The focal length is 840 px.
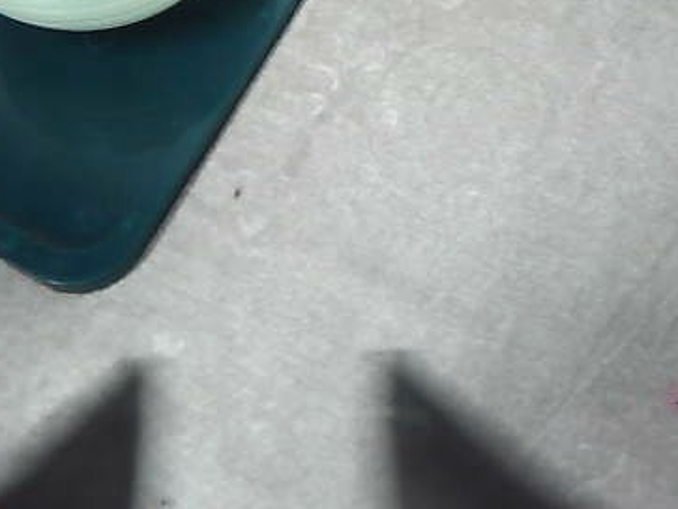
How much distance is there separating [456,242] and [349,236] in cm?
3.7

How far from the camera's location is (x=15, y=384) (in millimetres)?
277

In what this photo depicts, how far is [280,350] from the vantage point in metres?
0.283

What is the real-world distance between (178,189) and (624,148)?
0.159 metres

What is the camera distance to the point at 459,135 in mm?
310

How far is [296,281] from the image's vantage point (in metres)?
0.291

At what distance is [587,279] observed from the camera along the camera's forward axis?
0.293 metres

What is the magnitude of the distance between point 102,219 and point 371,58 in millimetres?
118

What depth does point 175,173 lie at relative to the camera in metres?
0.296

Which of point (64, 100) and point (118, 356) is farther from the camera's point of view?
point (64, 100)

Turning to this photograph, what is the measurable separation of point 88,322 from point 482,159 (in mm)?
149

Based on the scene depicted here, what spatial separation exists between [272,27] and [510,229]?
0.116 meters

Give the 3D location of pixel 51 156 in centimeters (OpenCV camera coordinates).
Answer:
(-10.5, -3.6, 30.0)

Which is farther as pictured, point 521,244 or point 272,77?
point 272,77

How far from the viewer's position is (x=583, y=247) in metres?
0.297

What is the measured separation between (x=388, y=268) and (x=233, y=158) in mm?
69

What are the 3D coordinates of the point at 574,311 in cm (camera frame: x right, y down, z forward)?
(7.6, 1.8, 28.9)

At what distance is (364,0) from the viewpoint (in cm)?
32.9

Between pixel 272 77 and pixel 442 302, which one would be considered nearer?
pixel 442 302

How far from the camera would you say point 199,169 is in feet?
0.997

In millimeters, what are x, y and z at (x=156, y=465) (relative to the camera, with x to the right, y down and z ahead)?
(-23, 26, 106)
